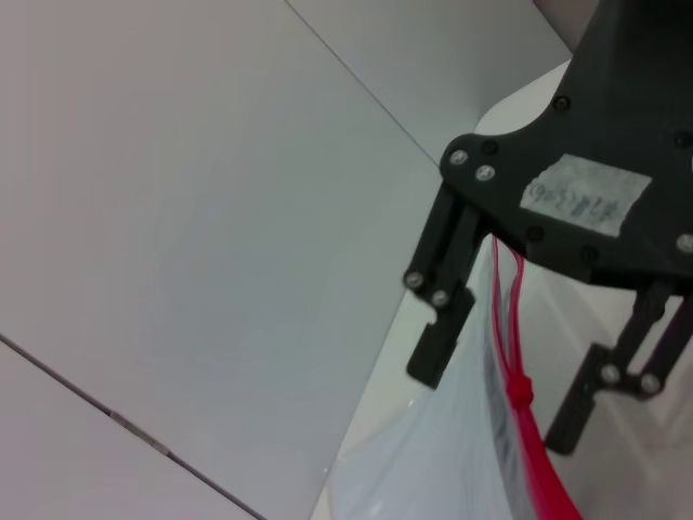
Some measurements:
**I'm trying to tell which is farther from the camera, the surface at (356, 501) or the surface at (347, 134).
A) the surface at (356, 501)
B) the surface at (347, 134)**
B)

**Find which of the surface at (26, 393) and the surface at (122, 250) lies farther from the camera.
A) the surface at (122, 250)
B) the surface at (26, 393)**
A)

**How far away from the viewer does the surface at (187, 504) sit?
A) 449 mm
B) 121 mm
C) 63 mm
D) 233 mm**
A)

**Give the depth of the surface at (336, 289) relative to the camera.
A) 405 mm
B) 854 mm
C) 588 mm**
C)

